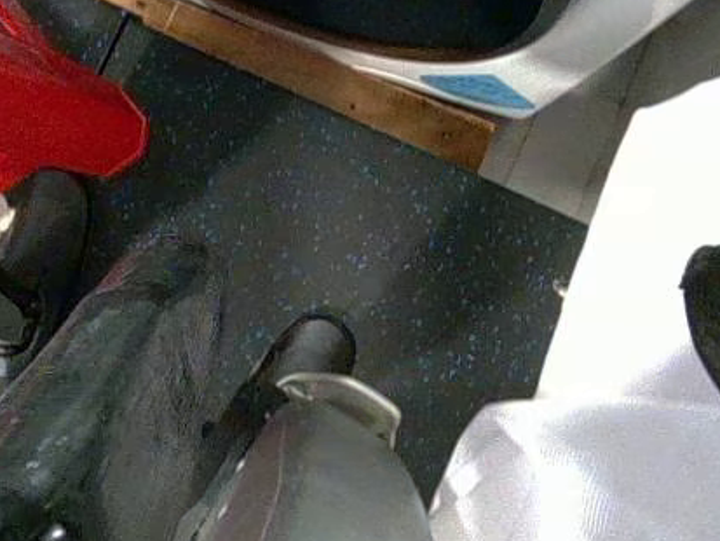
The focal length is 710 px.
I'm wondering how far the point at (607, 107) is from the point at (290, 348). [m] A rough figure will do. 0.45 m
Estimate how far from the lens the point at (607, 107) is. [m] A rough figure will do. 0.78 m
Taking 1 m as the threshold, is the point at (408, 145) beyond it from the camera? nope
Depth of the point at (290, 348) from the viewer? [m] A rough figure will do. 0.62 m
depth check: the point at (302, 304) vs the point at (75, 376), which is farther the point at (302, 304)
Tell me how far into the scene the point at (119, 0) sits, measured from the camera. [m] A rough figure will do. 0.68 m
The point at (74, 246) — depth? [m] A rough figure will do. 0.62 m
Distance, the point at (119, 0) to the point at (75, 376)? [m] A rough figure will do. 0.71 m
